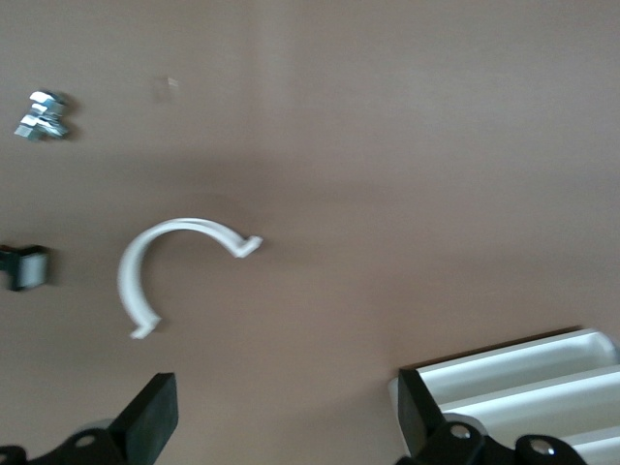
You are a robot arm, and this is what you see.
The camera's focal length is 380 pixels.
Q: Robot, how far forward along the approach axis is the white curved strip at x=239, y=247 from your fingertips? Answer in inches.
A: 10.8 in
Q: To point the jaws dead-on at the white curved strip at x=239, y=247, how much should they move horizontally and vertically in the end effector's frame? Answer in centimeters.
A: Left by 7.5 cm, up by 2.6 cm
